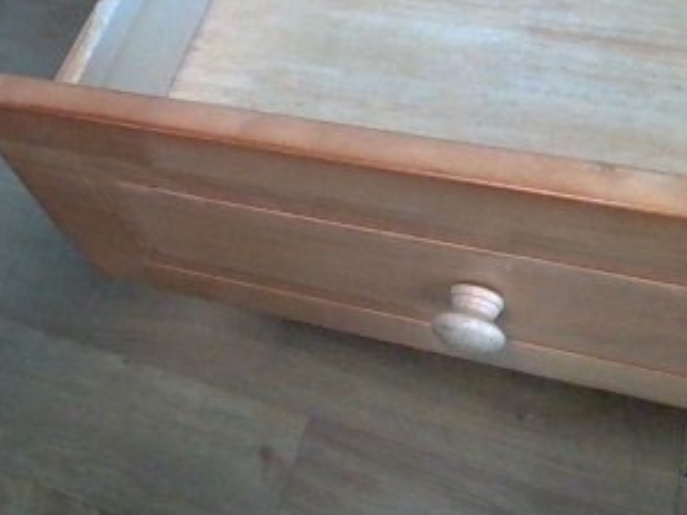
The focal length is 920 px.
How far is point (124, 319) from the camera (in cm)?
73.3
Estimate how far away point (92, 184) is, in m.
0.351
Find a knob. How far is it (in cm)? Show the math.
Location: (466, 328)
Edge pixels: (469, 284), (469, 355)
Size in pixels = 355 - 284 = 71 px
Actual size ≈ 2.4 cm
Distance = focal length * actual size / size in pixels = 920 * 2.4 / 71 = 31.1 cm
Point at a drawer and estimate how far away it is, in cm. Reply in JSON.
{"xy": [598, 37], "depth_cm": 41.3}
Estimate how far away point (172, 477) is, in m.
0.652
